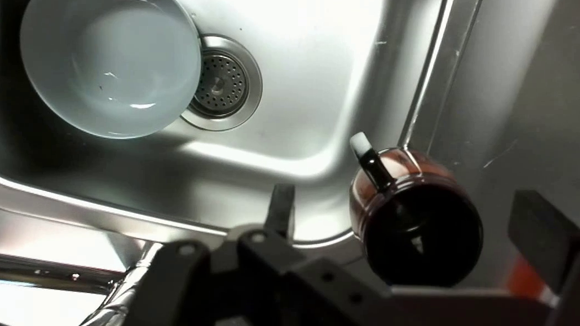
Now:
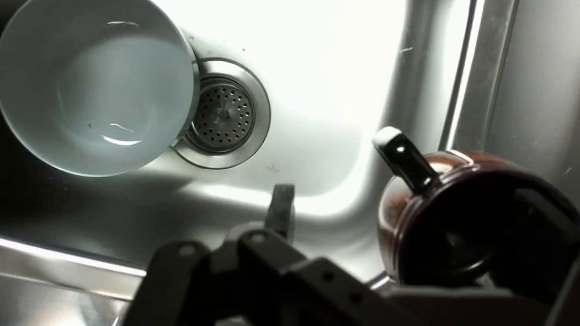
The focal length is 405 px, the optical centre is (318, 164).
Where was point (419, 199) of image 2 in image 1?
[381, 196]
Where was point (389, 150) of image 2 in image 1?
[363, 160]
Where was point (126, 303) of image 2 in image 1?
[149, 243]
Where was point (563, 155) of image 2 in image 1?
[489, 150]
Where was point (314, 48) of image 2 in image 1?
[303, 32]
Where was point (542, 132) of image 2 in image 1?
[476, 132]
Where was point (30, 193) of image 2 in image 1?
[52, 146]
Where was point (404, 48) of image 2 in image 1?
[379, 41]
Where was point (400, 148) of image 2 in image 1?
[371, 160]
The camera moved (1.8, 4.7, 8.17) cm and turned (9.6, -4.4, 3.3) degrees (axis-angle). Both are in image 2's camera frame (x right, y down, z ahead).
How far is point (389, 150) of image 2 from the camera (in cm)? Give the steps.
In image 1: (363, 160)
Lens distortion: small
With the camera's turn undone = (363, 160) rotated by (-9.6, 4.4, -3.3) degrees = (397, 225)
Parallax in y = 225 − 150 = 75 px
Pixels from centre = 225 − 164 = 61 px
Depth = (focal length × move down − pixels from centre × move ahead) / parallax = (405 × 4.7 − 61 × 8.17) / 75 = (1903.5 − 498.37) / 75 = 1405.13 / 75 = 18.7 cm
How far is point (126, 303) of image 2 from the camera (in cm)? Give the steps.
In image 1: (149, 243)
Lens distortion: small
With the camera's turn undone = (149, 243) rotated by (-9.6, 4.4, -3.3) degrees = (184, 322)
Parallax in x = 184 − 126 = 58 px
Pixels from centre = 184 − 318 = -134 px
Depth = (focal length × move right − pixels from centre × move ahead) / parallax = (405 × 1.8 − (-134) × 8.17) / 58 = (729 − (-1094.78)) / 58 = 1823.78 / 58 = 31.4 cm
